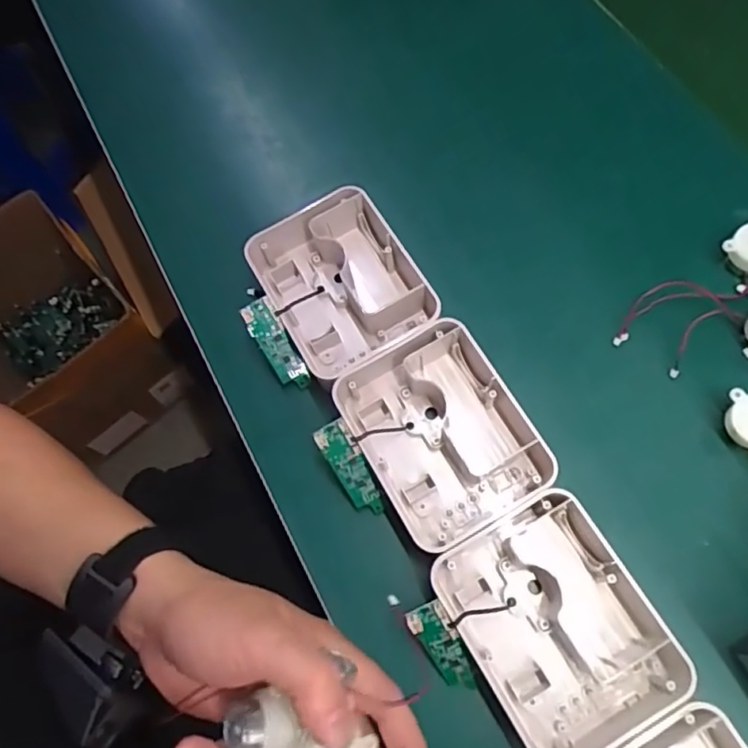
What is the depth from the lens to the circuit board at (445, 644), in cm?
35.7
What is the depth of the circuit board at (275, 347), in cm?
43.5
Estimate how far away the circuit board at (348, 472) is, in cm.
39.6
